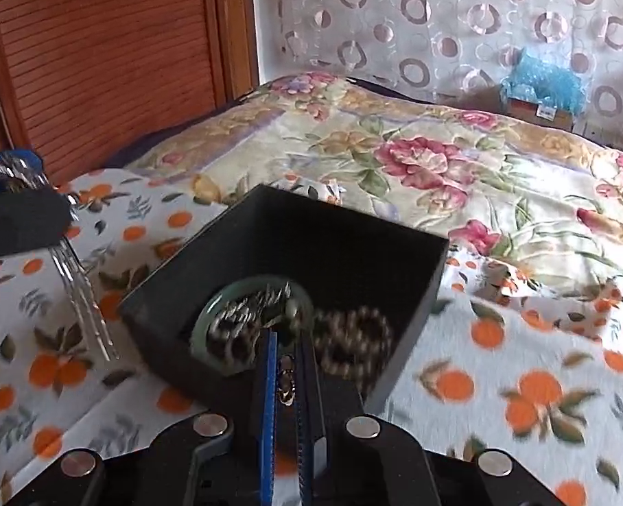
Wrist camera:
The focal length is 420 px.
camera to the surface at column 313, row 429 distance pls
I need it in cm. 7.9 cm.
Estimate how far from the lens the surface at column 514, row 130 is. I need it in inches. 43.6 in.
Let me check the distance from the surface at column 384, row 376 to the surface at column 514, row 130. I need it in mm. 1173 mm.
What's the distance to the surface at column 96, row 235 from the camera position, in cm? 32.9 cm.
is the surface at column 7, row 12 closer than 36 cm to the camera No.
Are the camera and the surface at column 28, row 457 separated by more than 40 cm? No.
